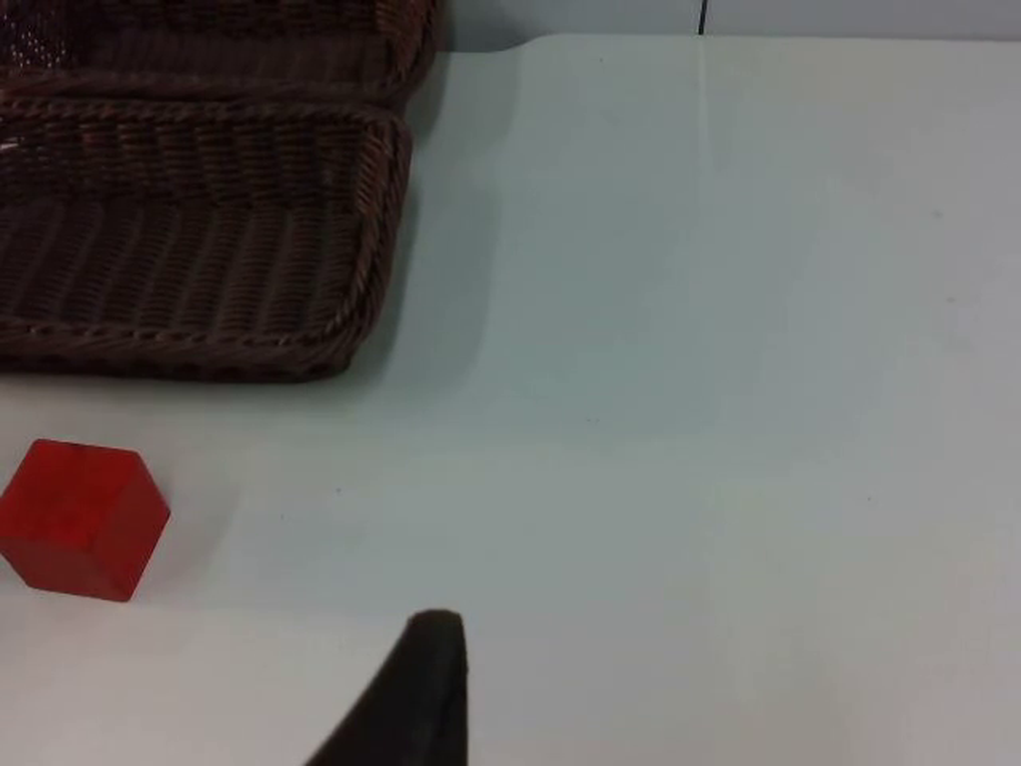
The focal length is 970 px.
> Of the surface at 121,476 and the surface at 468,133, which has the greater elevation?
It's the surface at 121,476.
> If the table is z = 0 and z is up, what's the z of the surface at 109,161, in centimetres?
Its height is 3.4 centimeters.
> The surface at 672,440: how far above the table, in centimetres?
It's 0.0 centimeters up.
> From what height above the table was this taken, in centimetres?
The camera is at 38.3 centimeters.
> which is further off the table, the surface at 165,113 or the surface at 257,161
It's the surface at 165,113.
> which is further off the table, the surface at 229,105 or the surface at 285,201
The surface at 229,105 is higher.
